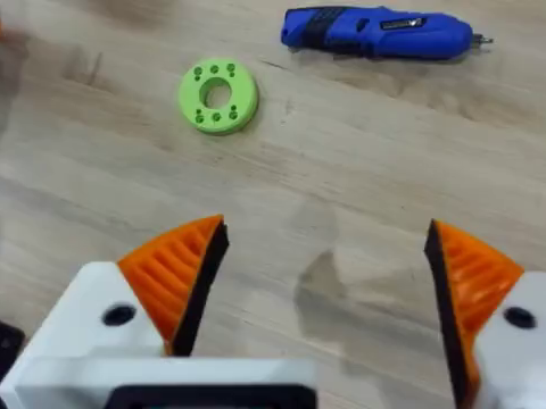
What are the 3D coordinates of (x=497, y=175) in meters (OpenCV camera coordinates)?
(0.239, -0.031, 0.423)

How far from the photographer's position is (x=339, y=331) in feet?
1.42

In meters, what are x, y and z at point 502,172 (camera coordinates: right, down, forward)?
(0.244, -0.035, 0.423)

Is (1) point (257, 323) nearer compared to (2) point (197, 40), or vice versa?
(1) point (257, 323)

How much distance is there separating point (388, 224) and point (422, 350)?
13.3 centimetres

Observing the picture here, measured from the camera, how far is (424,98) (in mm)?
451

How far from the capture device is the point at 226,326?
1.495 ft

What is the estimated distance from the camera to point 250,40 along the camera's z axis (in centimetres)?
50.1

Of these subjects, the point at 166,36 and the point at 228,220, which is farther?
the point at 166,36

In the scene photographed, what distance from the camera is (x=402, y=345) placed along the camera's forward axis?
0.42 meters

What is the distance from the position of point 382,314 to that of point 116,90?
40.7 cm

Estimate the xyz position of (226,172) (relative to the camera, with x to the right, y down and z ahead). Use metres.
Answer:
(-0.052, -0.037, 0.481)

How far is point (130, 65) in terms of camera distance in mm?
526

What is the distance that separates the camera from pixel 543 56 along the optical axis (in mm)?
433

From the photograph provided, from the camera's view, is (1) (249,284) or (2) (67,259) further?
(2) (67,259)

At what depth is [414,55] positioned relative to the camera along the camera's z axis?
0.44 metres

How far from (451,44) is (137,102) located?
36.4 centimetres

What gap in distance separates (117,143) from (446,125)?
0.38 m

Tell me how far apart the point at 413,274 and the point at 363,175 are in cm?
11.8

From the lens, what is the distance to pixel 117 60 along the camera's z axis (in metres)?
0.53

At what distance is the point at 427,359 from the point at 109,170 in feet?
1.35
